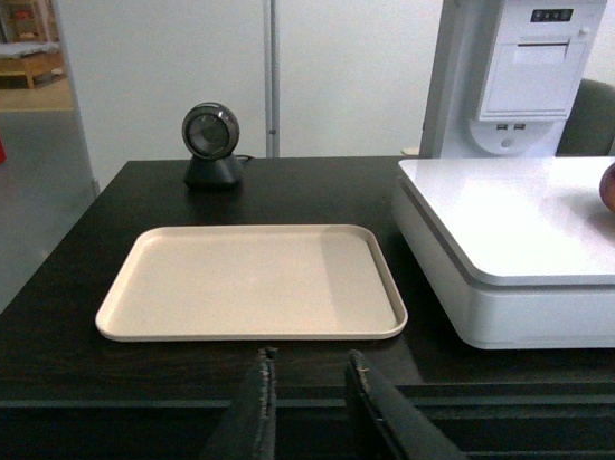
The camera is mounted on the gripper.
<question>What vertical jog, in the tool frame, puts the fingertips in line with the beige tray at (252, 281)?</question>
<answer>8.3in down</answer>
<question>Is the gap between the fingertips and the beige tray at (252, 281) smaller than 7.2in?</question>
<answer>no</answer>
